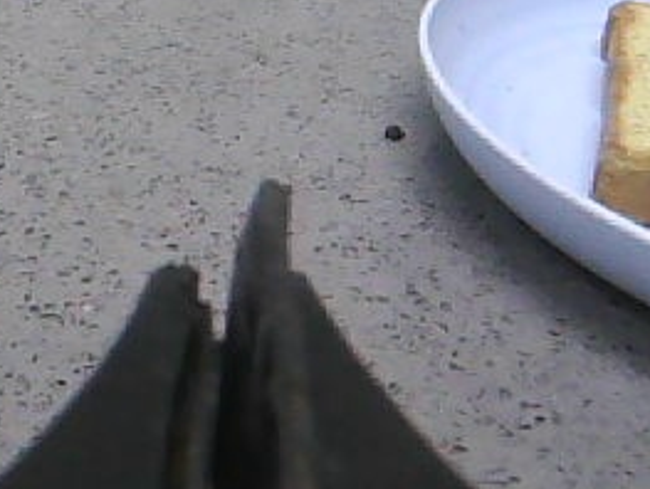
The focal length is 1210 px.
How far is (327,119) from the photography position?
34.0 cm

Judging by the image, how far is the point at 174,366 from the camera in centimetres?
9.9

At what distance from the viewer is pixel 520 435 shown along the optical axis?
239 millimetres

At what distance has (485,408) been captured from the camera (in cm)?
24.4

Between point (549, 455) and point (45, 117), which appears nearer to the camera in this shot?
point (549, 455)

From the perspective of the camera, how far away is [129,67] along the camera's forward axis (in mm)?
351

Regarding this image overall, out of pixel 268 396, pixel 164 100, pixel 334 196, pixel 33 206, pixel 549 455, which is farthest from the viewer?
pixel 164 100

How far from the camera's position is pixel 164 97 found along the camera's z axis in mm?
339

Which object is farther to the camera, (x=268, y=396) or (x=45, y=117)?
(x=45, y=117)

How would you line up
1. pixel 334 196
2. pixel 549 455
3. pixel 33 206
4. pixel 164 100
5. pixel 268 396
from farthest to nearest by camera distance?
pixel 164 100
pixel 334 196
pixel 33 206
pixel 549 455
pixel 268 396

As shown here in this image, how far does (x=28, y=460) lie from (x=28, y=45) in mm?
290

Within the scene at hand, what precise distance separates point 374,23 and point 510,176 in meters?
0.146

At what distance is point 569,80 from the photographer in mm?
369

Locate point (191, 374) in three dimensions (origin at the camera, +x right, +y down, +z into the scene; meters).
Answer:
(-0.011, 0.011, 0.105)

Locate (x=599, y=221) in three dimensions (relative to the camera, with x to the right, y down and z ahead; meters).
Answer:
(0.056, -0.005, 0.257)

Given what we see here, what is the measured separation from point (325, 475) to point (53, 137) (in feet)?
0.799

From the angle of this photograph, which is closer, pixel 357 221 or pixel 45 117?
pixel 357 221

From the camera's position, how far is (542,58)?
0.375 m

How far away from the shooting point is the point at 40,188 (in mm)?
289

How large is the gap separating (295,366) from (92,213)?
191mm

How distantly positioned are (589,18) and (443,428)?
20.1 cm

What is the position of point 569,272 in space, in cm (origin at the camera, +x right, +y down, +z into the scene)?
(5.6, 0.6, 29.0)
